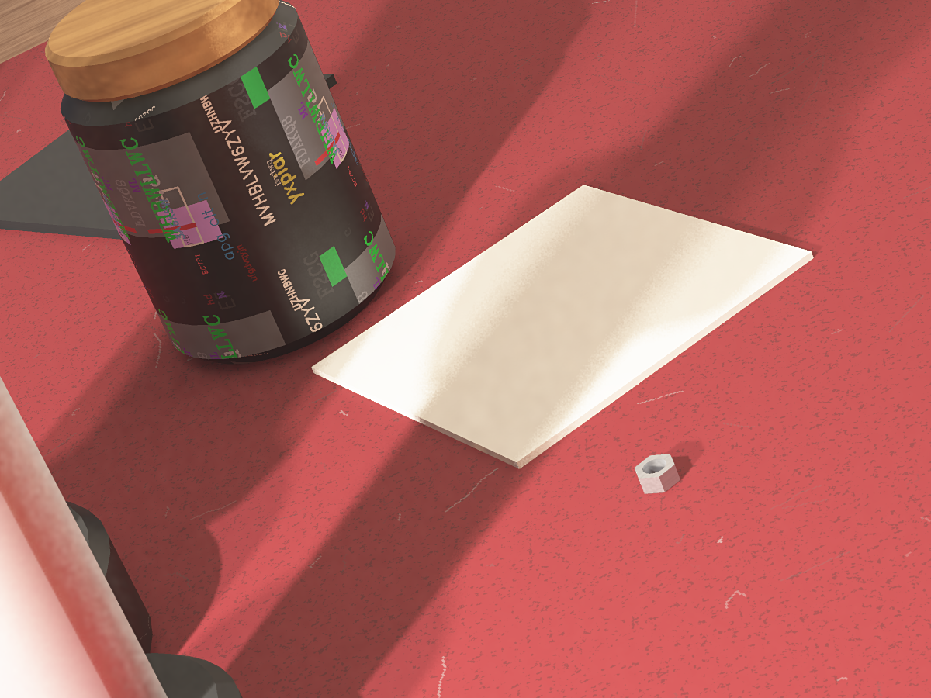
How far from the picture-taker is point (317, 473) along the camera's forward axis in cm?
69.5

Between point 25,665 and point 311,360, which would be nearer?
point 25,665

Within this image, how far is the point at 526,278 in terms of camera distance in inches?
29.37

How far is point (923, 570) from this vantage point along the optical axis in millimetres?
562

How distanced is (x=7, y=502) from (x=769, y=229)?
0.945 feet

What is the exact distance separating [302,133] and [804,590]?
24.1 cm

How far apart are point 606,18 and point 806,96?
5.21 inches

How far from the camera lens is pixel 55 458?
75.9 centimetres

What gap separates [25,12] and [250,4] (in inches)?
112.75

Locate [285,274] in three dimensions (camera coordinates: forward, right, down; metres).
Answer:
(0.746, -0.054, -0.022)

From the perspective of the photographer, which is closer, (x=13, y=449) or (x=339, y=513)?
(x=13, y=449)

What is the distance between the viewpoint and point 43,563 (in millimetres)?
517

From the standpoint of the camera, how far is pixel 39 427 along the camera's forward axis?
2.561ft

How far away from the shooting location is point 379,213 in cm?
77.8

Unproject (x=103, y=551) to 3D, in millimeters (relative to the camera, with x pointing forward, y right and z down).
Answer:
(633, -91, 51)

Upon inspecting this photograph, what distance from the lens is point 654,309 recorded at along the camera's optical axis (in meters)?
0.70

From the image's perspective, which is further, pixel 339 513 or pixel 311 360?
pixel 311 360
